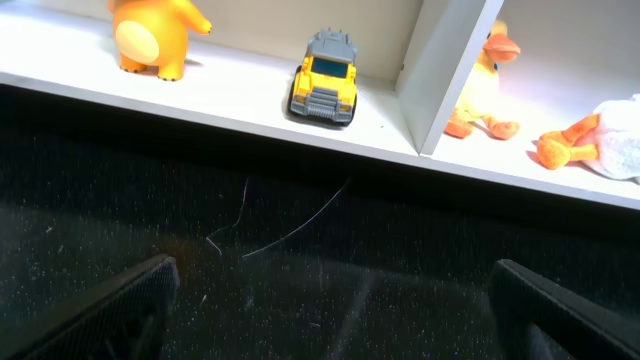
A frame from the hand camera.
What move do the gripper fingers need, in their own frame, to reach the yellow plush toy at 152,21? I need it in centimetres. Round it.
Answer:
left: 16 cm; up: 7 cm; forward: 24 cm
How far does the shelved yellow truck sit from the gripper fingertips? I need it in centimetres. Round it.
Answer:
roughly 21 cm
So is the yellow plush duck left of the fingers, or right of them?
Answer:
right
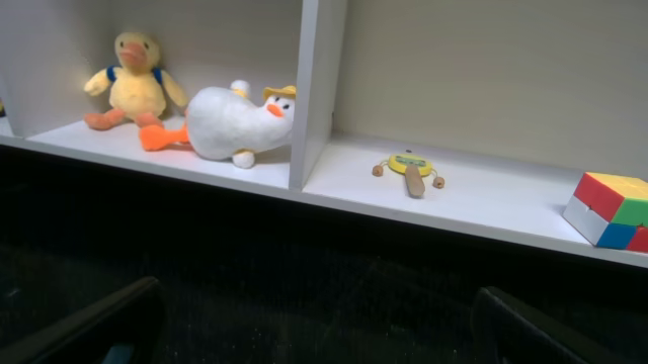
How far does the puzzle cube sit from the gripper fingertips? I need it in centimetres. Round it.
Answer:
roughly 30 cm
So is the yellow toy at 138,80 left of the fingers, or right of them?
Answer:
left
